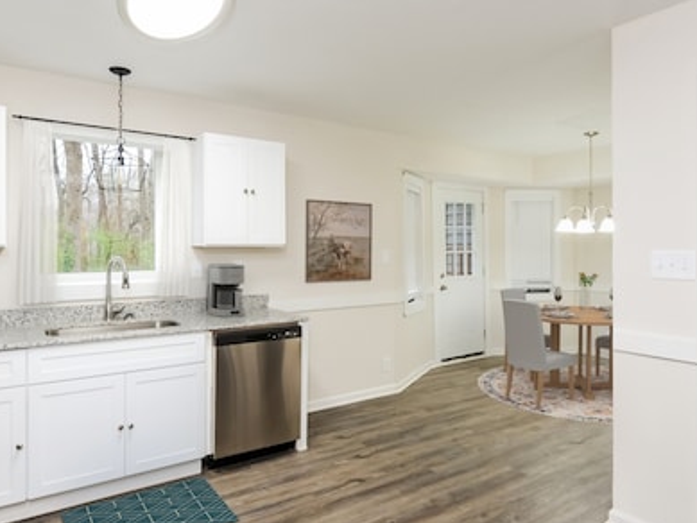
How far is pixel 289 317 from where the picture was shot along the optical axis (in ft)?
10.8

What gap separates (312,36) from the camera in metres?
2.50

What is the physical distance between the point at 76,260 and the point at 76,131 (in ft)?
2.65

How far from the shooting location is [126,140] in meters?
3.26

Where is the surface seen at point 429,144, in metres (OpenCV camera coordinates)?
(0.77, -1.15, 4.96)

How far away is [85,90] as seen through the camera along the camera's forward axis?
3.08 metres

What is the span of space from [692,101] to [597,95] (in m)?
1.39

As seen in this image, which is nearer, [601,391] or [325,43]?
[325,43]

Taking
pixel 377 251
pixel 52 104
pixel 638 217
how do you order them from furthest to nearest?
pixel 377 251 > pixel 52 104 > pixel 638 217

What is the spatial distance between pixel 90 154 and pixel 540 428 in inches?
144

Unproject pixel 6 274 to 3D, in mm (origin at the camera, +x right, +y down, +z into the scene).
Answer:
(-1994, 77, 2842)

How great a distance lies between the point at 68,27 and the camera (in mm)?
2335

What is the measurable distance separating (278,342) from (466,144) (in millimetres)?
3082

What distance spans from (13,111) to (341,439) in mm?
2918

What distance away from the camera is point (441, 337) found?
5817mm

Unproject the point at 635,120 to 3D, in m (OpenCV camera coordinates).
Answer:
(1.30, -0.64, 2.37)

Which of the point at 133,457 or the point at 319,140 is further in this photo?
the point at 319,140

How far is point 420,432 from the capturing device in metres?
3.68

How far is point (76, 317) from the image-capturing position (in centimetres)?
301

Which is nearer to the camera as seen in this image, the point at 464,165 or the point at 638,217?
the point at 638,217

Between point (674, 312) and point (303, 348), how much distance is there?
2.02 meters

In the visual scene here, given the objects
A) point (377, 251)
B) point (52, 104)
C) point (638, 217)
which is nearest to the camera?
point (638, 217)

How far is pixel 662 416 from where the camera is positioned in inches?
91.5
